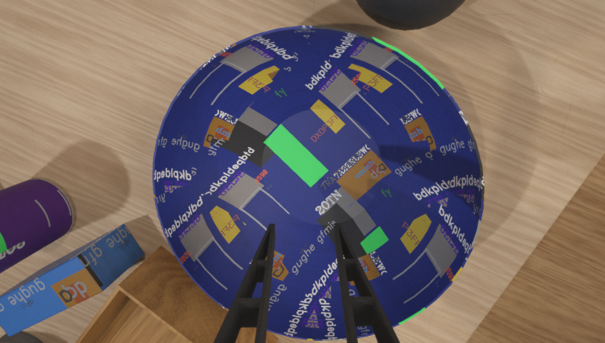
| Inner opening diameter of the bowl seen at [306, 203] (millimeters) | 176 |
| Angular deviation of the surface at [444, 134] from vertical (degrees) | 30 |
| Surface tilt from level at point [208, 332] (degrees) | 90 |
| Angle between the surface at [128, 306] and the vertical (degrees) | 90 |
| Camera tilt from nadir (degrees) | 19 |
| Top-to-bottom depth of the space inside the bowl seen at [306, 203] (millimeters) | 63 |
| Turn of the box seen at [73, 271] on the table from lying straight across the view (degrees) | 30 |
